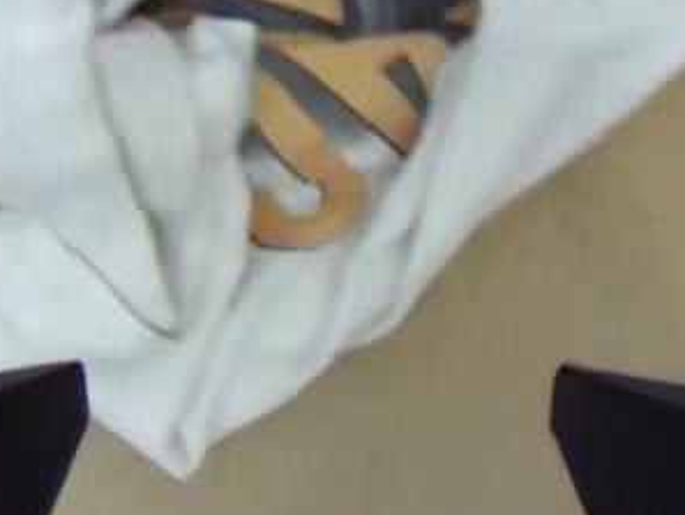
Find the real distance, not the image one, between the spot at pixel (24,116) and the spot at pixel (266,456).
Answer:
about 16.5 cm
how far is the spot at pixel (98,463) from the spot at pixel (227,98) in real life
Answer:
about 15.2 cm
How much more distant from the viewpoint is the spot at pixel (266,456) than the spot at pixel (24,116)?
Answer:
about 9.9 cm
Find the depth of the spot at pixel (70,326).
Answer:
about 23.8 cm
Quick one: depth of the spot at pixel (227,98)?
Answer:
about 24.0 cm
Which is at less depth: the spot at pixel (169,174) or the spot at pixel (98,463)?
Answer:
the spot at pixel (169,174)
